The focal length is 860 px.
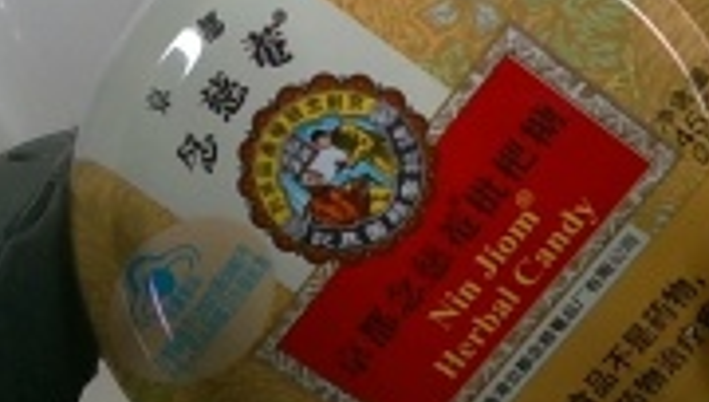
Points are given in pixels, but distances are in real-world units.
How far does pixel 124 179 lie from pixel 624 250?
0.145 feet

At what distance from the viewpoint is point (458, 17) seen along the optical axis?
0.07 m

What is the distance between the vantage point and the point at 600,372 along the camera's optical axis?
0.265 feet

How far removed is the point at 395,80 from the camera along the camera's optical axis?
70 mm

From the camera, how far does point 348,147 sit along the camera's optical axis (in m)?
0.07

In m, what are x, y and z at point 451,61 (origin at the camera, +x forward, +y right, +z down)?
(0.070, 0.008, -0.012)

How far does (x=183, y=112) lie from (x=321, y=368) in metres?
0.03

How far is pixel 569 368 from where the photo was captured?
80mm

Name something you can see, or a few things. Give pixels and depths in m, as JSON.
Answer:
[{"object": "round candy tin", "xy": [431, 195], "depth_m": 0.074}]

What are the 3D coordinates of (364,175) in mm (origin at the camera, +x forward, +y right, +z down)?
(73, 1, -2)

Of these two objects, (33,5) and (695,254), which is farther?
(33,5)

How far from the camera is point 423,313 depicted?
78 millimetres

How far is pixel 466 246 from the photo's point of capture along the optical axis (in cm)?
7.6

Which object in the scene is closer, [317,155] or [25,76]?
[317,155]

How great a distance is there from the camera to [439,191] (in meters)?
0.07

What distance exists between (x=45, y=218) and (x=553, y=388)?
4.9cm
